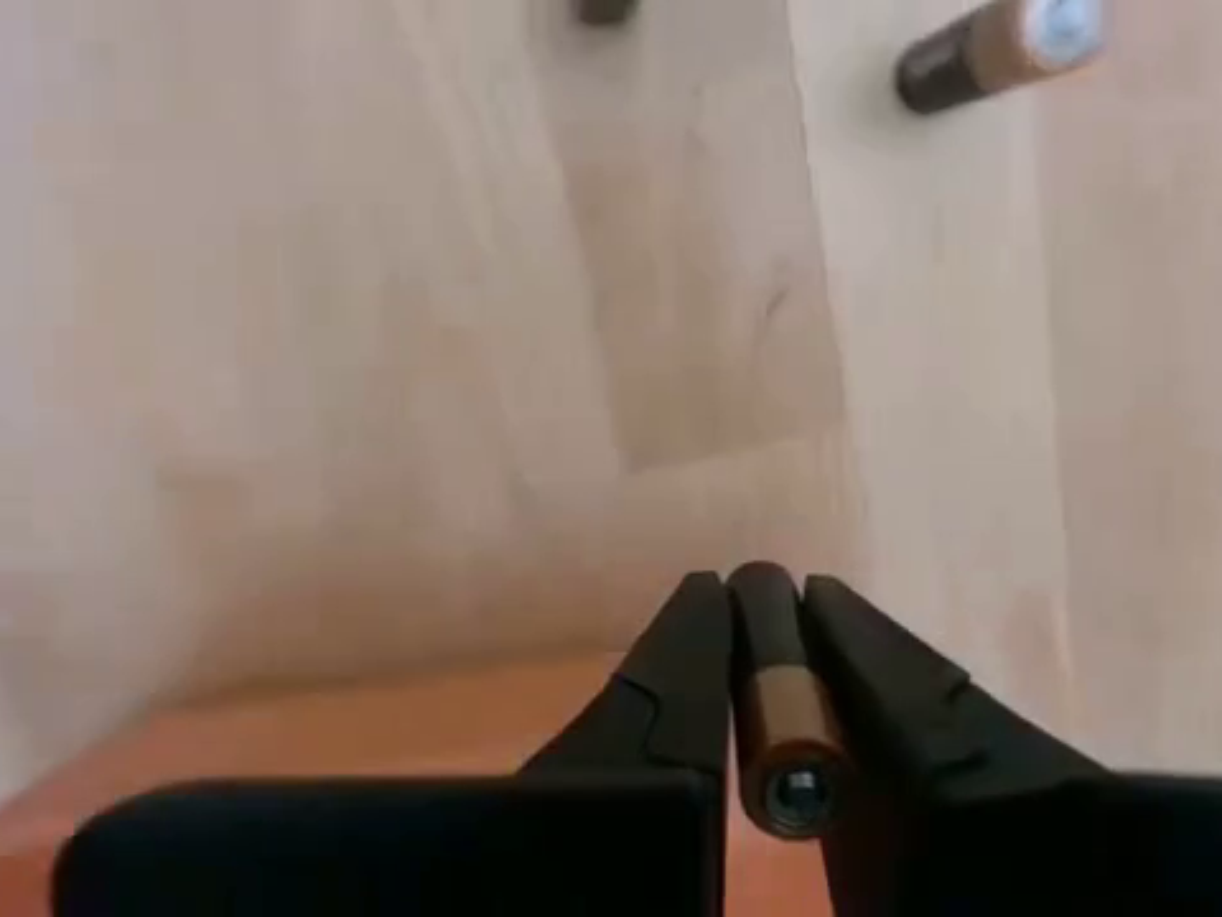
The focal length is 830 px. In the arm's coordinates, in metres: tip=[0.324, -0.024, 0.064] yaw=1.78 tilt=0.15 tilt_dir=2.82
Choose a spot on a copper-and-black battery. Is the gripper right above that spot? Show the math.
Copper-and-black battery: pixel (1022, 39)
Spot straight below the gripper: (713, 471)
Error right in the picture ≈ 0.038 m
Error up in the picture ≈ 0.075 m
Picture right, in the arm's axes = (cos(yaw), sin(yaw)) = (cos(1.78), sin(1.78)) = (-0.208, 0.978)
Picture up, in the arm's axes = (-sin(yaw), cos(yaw)) = (-0.978, -0.208)
Move = error right × picture right + error up × picture up = 0.038 × (-0.208, 0.978) + 0.075 × (-0.978, -0.208) = (-0.081, 0.022) m
Goal = tip + move = (0.324, -0.024) + (-0.081, 0.022) = (0.243, -0.002) m
Length of the move = √((-0.081)² + 0.022²) = 0.084 m
Lined up (within 0.02 m)? 0.084 ≥ 0.02, so no
